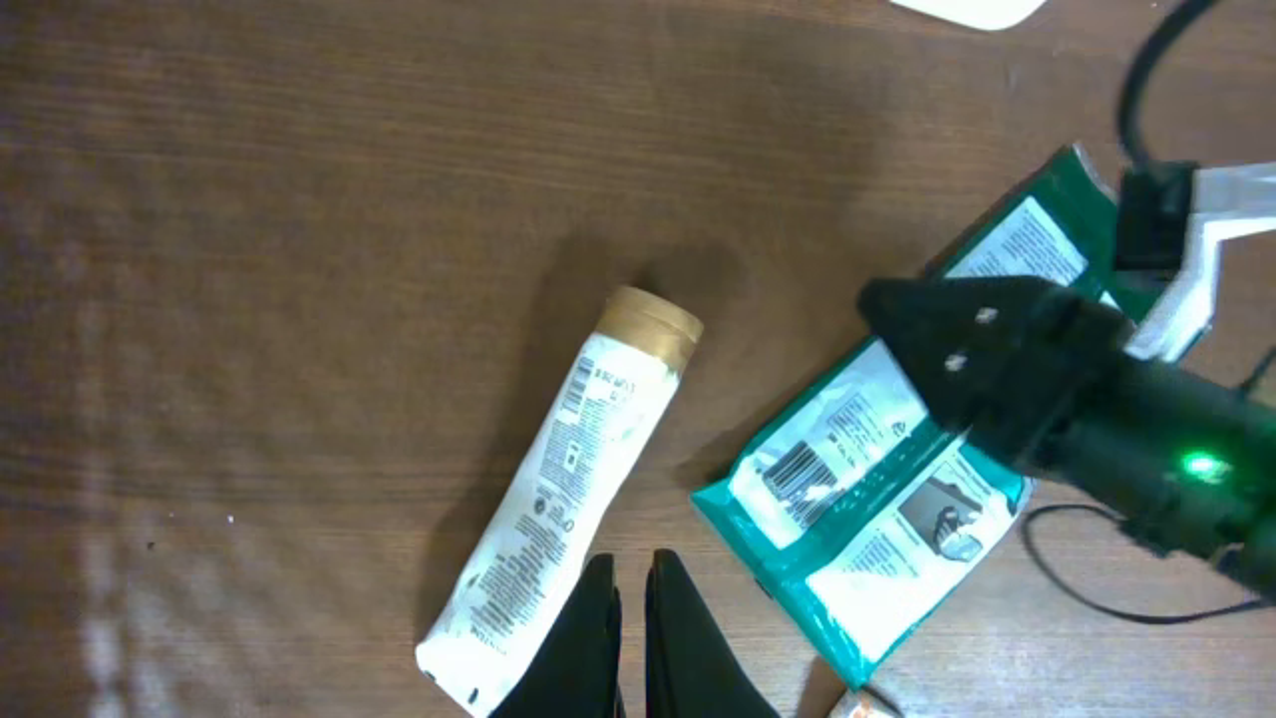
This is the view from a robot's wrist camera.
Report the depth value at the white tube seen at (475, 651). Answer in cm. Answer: Looks like 29.2 centimeters.
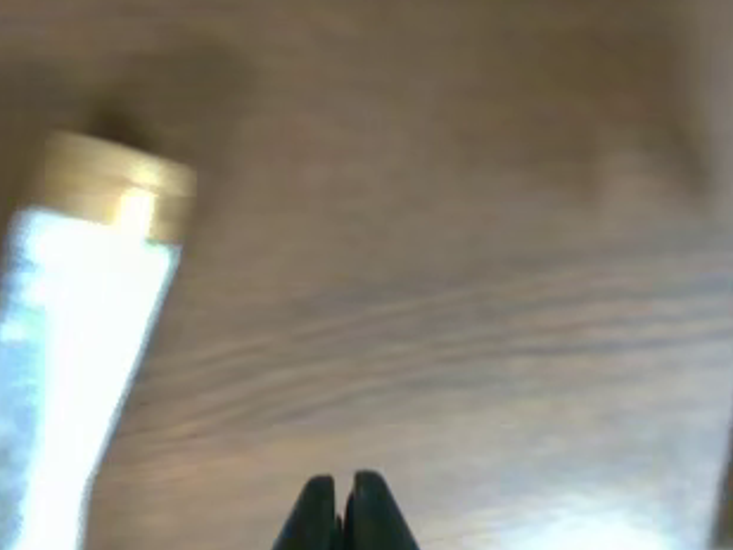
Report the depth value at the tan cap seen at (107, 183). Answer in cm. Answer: Looks like 23.6 centimeters.
